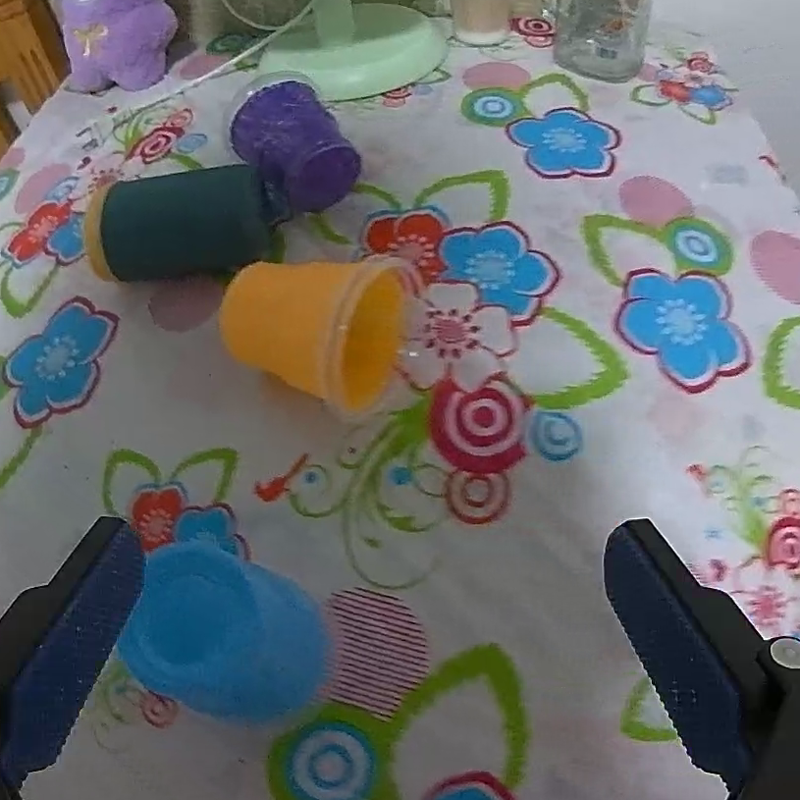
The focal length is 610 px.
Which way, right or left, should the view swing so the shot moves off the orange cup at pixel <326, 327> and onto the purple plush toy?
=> Left
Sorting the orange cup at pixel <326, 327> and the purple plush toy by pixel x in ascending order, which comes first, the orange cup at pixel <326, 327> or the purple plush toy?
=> The purple plush toy
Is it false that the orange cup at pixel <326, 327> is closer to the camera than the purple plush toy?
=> No
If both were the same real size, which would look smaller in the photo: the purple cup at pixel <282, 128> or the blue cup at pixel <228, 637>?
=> The purple cup
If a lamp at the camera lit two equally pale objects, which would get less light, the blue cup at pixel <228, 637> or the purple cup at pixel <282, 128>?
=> The purple cup
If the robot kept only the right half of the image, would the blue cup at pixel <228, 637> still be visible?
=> No
